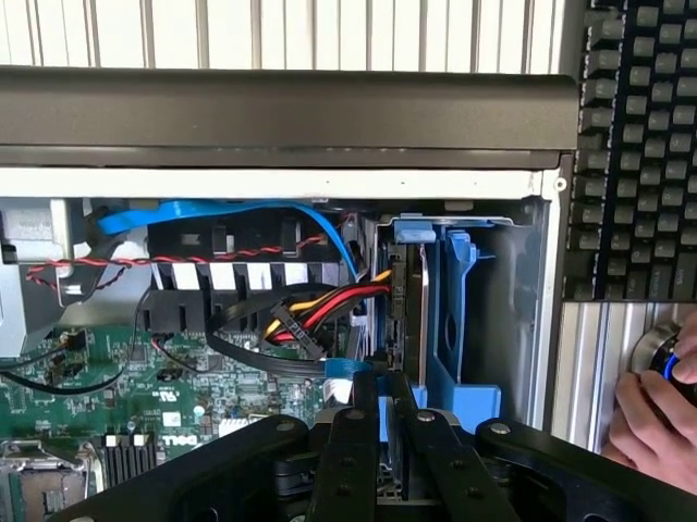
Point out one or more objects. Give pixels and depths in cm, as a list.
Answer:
- disk (415, 317): 19.2 cm

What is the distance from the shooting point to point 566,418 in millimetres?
374

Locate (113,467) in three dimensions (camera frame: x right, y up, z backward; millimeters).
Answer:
(-185, -159, -334)

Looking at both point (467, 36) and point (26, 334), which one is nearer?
point (26, 334)

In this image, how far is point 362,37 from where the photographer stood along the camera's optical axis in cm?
32.2

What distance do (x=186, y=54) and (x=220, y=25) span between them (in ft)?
0.11

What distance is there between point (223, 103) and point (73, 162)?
0.199 feet

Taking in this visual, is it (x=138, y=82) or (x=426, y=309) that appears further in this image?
(x=426, y=309)

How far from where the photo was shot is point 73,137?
15.6 cm

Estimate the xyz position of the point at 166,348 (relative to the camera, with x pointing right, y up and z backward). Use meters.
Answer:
(-0.140, -0.064, -0.328)

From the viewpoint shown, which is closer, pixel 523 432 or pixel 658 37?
pixel 523 432

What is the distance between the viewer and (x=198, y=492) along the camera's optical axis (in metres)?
0.08

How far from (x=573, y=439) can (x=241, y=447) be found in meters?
0.38

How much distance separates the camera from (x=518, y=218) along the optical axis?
182mm

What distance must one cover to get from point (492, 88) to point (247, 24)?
0.23 m

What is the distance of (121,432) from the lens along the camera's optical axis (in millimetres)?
337

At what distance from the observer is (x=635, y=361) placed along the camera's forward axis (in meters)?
0.36

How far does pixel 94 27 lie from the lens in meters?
0.31
